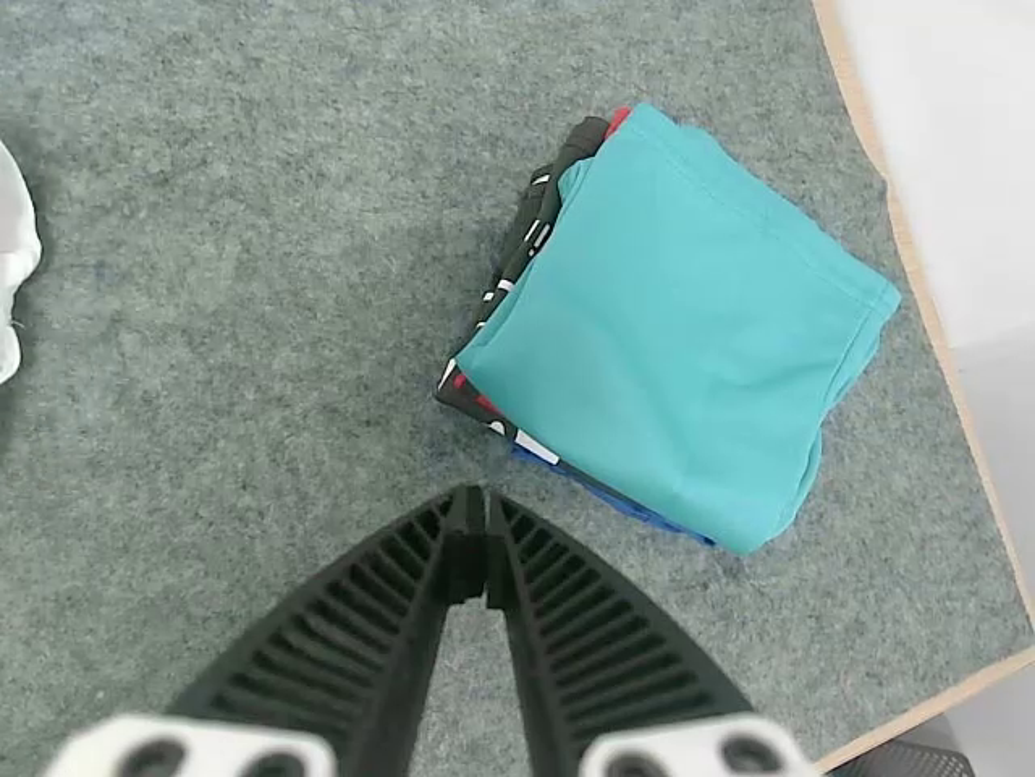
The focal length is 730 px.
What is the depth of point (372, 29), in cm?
36.5
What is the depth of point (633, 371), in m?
0.29
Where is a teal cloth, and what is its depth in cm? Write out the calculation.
Location: (676, 343)
Endpoints: (546, 244), (828, 409)
Span in pixels = √((828 - 546)² + (409 - 244)²) = 327 px
Actual span ≈ 13.8 cm
Distance from the camera = focal length · actual span / span in pixels = 730 · 13.8 / 327 = 30.8 cm
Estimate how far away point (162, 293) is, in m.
0.30
